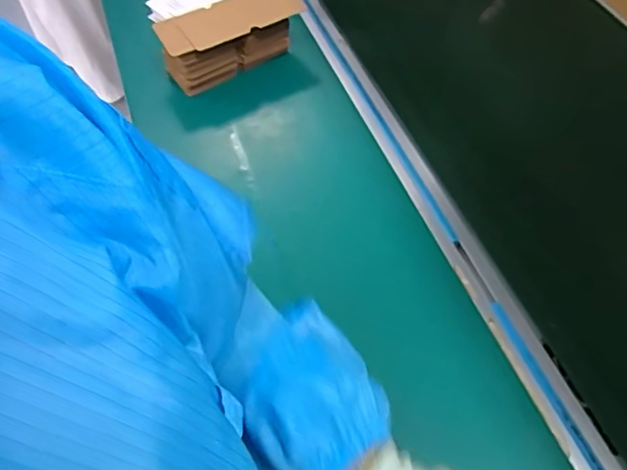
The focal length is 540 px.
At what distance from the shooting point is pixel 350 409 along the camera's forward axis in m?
0.325

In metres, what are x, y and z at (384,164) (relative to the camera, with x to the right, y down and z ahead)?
(0.092, -0.093, 0.707)

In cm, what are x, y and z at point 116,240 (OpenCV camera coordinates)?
(-8.2, 0.2, 22.2)

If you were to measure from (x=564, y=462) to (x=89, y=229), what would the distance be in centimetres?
48.8

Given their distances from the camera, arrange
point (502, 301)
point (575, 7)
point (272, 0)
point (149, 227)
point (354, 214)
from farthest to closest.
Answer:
point (575, 7) > point (272, 0) > point (354, 214) > point (502, 301) > point (149, 227)

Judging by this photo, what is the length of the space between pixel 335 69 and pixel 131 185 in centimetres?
65.2

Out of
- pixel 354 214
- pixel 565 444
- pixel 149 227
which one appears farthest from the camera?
pixel 354 214

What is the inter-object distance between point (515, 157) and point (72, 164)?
841mm

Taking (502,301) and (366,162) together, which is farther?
(366,162)

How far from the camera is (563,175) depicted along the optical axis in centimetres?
86.9

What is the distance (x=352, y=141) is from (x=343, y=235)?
5.97 inches

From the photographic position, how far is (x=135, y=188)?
21.3 cm

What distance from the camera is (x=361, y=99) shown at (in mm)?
773

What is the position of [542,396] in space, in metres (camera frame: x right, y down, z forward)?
(0.223, 0.157, 0.540)

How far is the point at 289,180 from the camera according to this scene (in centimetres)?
71.2

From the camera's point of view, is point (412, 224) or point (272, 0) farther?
point (272, 0)

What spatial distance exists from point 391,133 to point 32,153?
59.1 cm

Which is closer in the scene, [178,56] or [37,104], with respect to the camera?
[37,104]

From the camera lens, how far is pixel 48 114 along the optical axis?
194mm

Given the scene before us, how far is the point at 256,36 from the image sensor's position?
767mm

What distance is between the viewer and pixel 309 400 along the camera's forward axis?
326 mm

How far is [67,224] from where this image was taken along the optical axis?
0.681 ft

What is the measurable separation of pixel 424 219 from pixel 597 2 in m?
0.540
